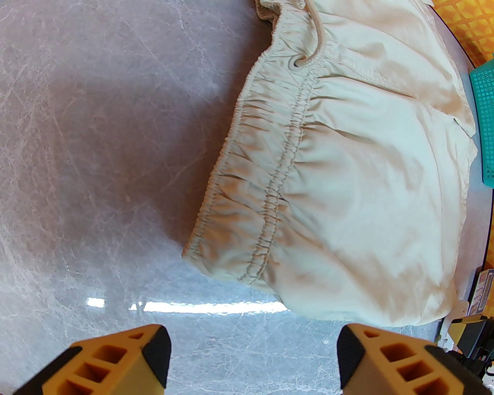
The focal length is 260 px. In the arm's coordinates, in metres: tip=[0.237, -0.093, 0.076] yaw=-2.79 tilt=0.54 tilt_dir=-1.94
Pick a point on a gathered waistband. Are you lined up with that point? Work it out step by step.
Gathered waistband: at (247, 200)
Going straight down, the gripper lands at: (191, 271)
Gap right in the picture ≈ 0.030 m
Gap up in the picture ≈ 0.045 m
Picture right, in the arm's axes = (cos(yaw), sin(yaw)) = (cos(-2.79), sin(-2.79)) = (-0.939, -0.344)
Picture up, in the arm's axes = (-sin(yaw), cos(yaw)) = (0.344, -0.939)
Move = gap right · picture right + gap up · picture up = 0.030 · (-0.939, -0.344) + 0.045 · (0.344, -0.939) = (-0.013, -0.053) m
Goal = tip + move = (0.237, -0.093) + (-0.013, -0.053) = (0.224, -0.146) m
Distance to move = √((-0.013)² + (-0.053)²) = 0.055 m
Lined up (within 0.02 m)? 0.055 ≥ 0.02, so no
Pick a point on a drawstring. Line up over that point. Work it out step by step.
Drawstring: at (320, 39)
Going straight down, the gripper lands at: (191, 271)
Gap right in the picture ≈ 0.088 m
Gap up in the picture ≈ 0.168 m
Picture right, in the arm's axes = (cos(yaw), sin(yaw)) = (cos(-2.79), sin(-2.79)) = (-0.939, -0.344)
Picture up, in the arm's axes = (-sin(yaw), cos(yaw)) = (0.344, -0.939)
Move = gap right · picture right + gap up · picture up = 0.088 · (-0.939, -0.344) + 0.168 · (0.344, -0.939) = (-0.025, -0.188) m
Goal = tip + move = (0.237, -0.093) + (-0.025, -0.188) = (0.212, -0.281) m
Distance to move = √((-0.025)² + (-0.188)²) = 0.190 m
Lined up already (within 0.02 m)? 0.190 ≥ 0.02, so no
